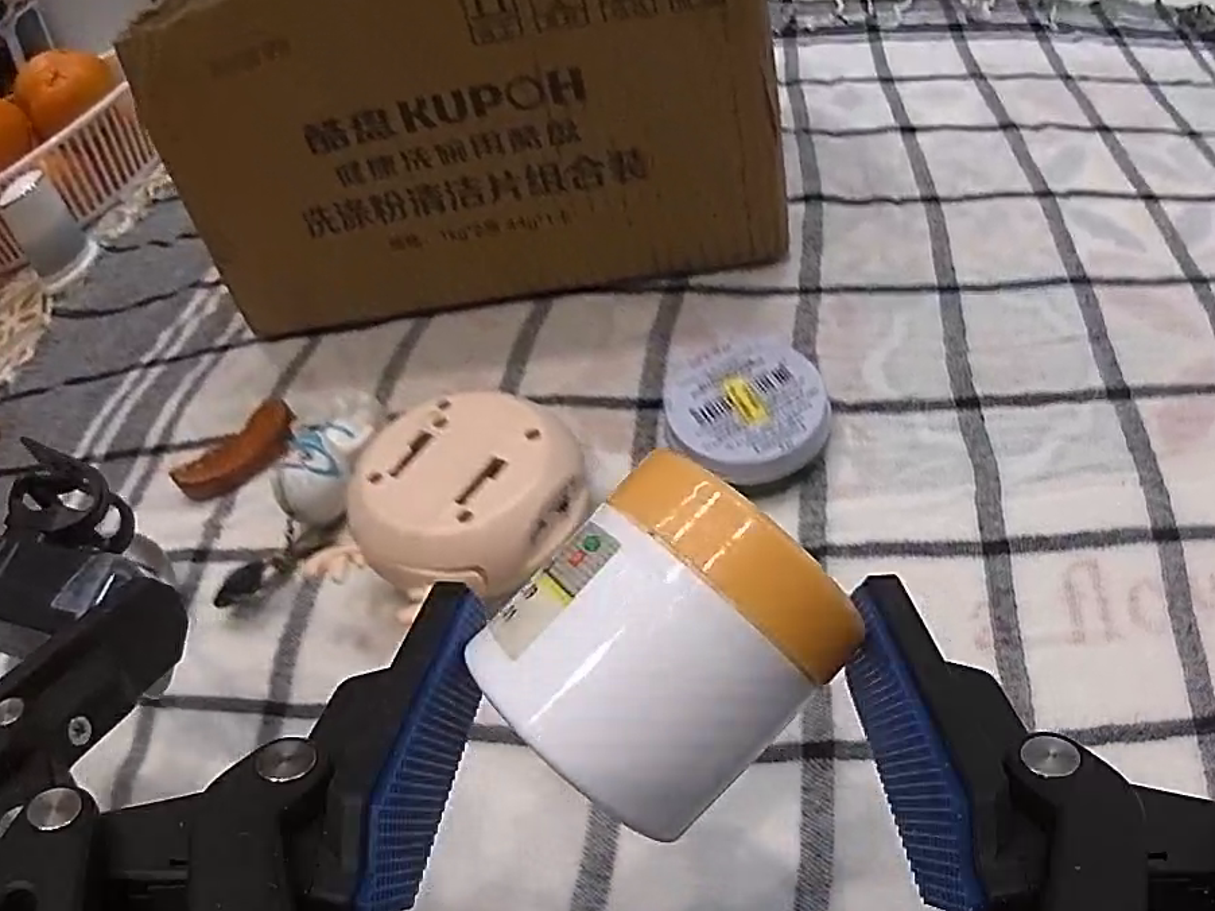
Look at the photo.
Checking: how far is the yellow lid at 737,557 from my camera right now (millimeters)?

93 millimeters, roughly.

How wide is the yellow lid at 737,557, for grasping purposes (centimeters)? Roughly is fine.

Looks like 1 centimeter.

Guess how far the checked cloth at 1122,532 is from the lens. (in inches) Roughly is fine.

About 8 inches from the camera.

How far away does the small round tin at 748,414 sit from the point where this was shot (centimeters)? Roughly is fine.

24 centimeters from the camera.

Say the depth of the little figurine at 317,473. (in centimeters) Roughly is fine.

The little figurine at 317,473 sits about 25 centimeters away.

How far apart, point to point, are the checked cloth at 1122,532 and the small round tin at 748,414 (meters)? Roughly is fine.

Close to 0.12 meters.

